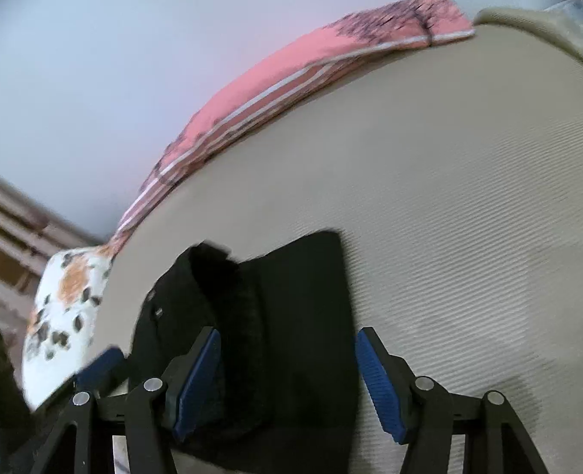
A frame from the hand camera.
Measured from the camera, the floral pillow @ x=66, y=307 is 58.8 cm away.
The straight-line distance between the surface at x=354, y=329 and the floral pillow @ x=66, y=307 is 87.4 cm.
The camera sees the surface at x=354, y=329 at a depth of 17.6 cm.
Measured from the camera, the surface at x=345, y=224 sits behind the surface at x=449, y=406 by 17.5 cm.
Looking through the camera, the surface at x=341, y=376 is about 15.9 cm away.
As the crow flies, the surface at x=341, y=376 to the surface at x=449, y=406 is 11.3 cm.
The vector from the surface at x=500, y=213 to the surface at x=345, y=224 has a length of 13.3 cm.
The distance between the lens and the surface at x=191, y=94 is 55.7 cm.
